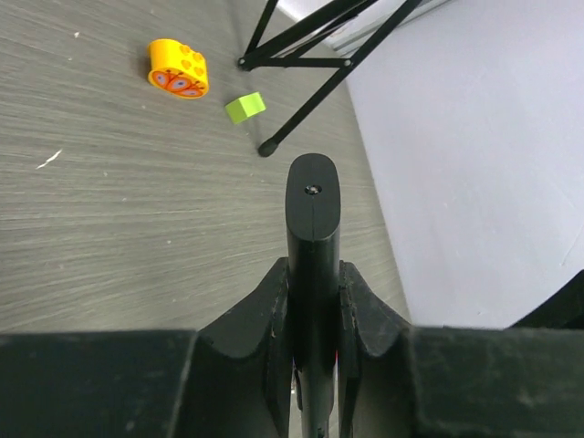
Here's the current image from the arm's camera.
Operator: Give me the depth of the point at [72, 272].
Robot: 29.0 centimetres.
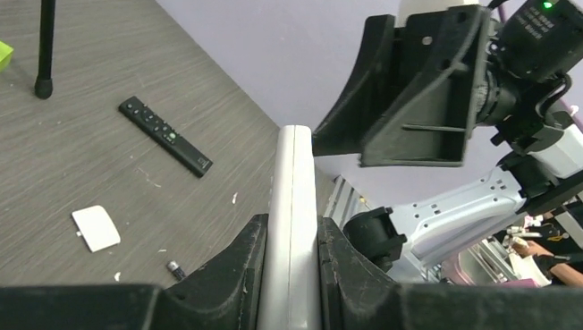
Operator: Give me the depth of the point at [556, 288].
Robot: 3.4 centimetres.
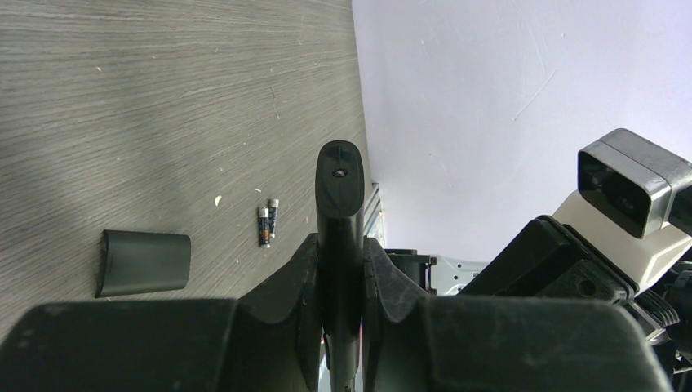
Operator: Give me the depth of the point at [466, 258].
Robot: 85.9 centimetres.
